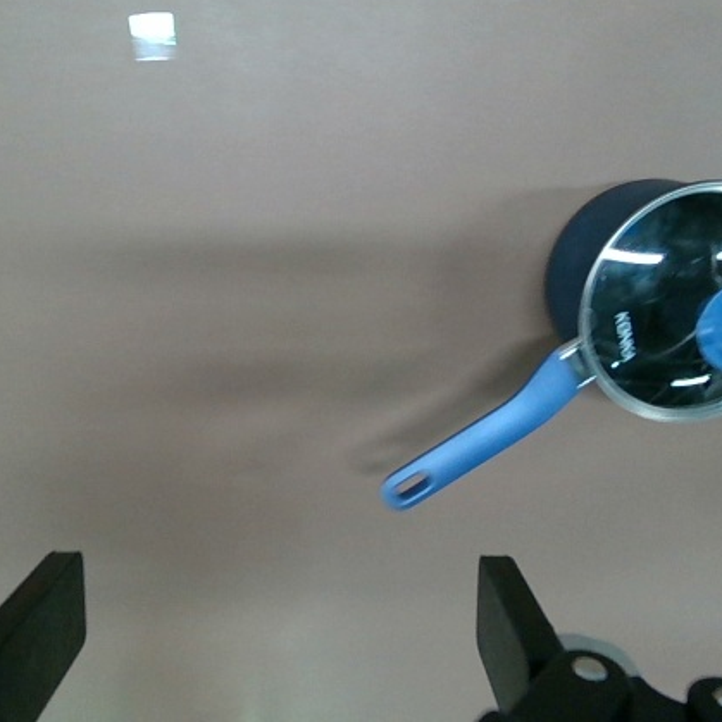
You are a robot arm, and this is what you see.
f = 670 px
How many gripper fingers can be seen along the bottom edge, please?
Two gripper fingers can be seen.
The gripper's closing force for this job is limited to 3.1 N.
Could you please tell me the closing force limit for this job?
3.1 N
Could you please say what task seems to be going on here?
The gripper seems to be getting ready to pick up or move the item with the blue handle.
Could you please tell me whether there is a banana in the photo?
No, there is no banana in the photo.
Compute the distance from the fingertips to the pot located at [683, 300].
37.8 centimetres
